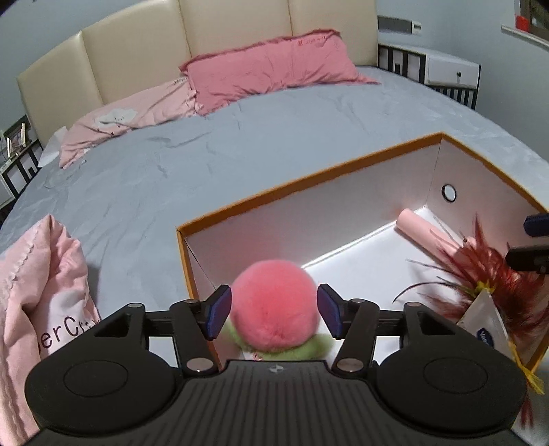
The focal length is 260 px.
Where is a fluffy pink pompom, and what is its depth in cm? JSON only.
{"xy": [275, 315], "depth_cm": 18.7}
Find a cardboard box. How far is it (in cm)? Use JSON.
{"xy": [330, 220], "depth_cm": 24.8}
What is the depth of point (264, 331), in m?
0.184
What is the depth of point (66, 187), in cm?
57.3
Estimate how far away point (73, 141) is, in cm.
74.9
